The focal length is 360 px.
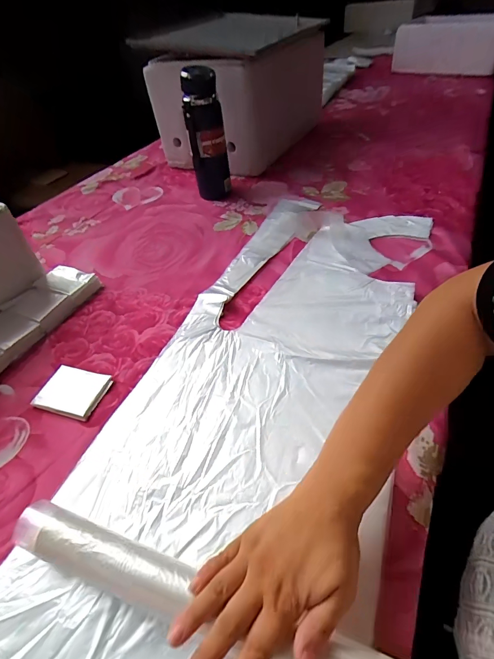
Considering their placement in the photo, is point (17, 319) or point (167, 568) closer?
point (167, 568)

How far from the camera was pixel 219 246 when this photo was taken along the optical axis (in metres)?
0.672

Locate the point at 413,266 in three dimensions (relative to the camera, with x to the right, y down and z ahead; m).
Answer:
(0.271, -0.103, 0.580)

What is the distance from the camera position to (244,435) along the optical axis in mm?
395

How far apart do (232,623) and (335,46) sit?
2.084 metres

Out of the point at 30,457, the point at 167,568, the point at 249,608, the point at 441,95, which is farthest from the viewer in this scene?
the point at 441,95

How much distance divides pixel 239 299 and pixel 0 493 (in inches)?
14.93

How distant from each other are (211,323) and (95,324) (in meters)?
0.188

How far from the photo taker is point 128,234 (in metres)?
0.724

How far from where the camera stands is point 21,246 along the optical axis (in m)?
0.564

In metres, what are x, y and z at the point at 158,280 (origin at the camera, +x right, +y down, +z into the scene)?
(-0.153, -0.084, 0.612)

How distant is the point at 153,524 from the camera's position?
1.103 feet

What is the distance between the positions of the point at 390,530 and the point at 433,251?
45.3 centimetres

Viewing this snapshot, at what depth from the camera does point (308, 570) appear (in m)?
0.249

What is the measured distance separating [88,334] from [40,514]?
27.3 cm

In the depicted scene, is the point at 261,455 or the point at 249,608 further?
the point at 261,455

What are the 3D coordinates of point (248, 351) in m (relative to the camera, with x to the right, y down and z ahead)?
(0.003, 0.029, 0.480)

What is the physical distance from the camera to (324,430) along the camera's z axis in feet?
1.287

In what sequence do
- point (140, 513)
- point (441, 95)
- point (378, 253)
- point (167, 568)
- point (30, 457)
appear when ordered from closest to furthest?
1. point (167, 568)
2. point (140, 513)
3. point (30, 457)
4. point (378, 253)
5. point (441, 95)

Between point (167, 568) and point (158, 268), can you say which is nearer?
point (167, 568)

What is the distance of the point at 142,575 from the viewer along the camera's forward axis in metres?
0.283

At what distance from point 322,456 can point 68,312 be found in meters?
0.462

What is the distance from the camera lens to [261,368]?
1.504 ft
